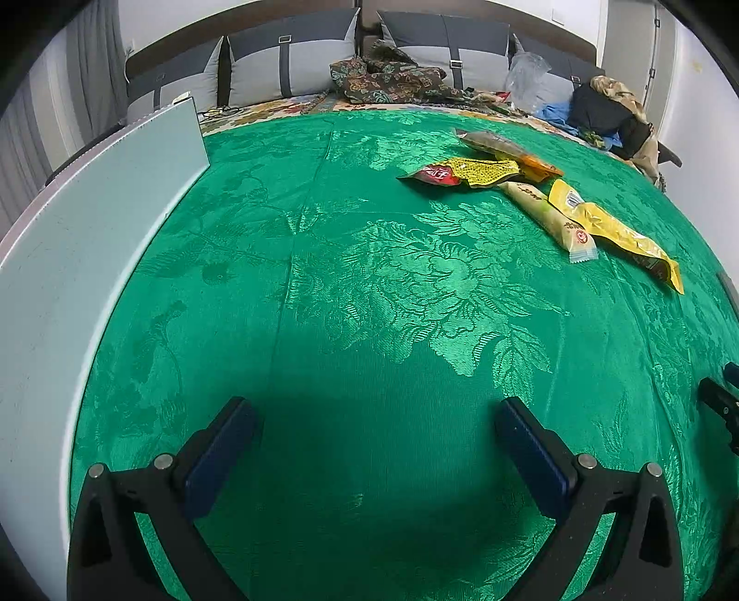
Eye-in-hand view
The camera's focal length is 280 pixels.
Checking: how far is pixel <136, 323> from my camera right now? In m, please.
I'd estimate 0.139 m.
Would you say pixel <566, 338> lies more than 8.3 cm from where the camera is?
Yes
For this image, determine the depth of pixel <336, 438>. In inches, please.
Approximately 4.2 in.
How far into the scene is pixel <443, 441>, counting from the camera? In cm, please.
Around 10.5 cm.
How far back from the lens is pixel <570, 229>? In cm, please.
Approximately 16.9 cm.
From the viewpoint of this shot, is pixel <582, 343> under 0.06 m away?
No
